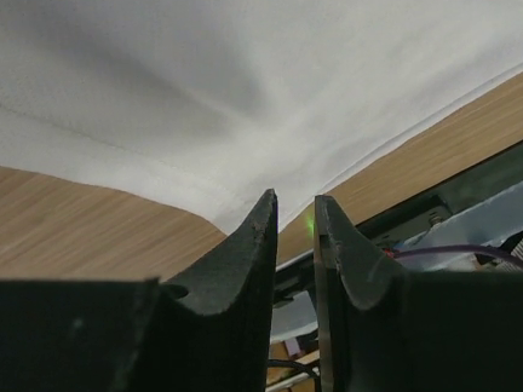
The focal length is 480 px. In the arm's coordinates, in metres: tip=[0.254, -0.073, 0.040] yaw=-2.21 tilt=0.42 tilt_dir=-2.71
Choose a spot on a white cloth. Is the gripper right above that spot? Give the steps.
White cloth: pixel (193, 28)
Going straight down, the gripper lands at: (264, 114)
Error right in the picture ≈ -0.015 m
Error up in the picture ≈ 0.052 m
Picture right, in the arm's axes = (cos(yaw), sin(yaw)) = (cos(-2.21), sin(-2.21)) = (-0.597, -0.803)
Picture up, in the arm's axes = (-sin(yaw), cos(yaw)) = (0.803, -0.597)
Move = error right × picture right + error up × picture up = -0.015 × (-0.597, -0.803) + 0.052 × (0.803, -0.597) = (0.051, -0.019) m
New position = tip + move = (0.254, -0.073) + (0.051, -0.019) = (0.305, -0.092) m
Length of the move = √(0.051² + (-0.019)²) = 0.054 m
Lined up (within 0.02 m)? 0.054 ≥ 0.02, so no
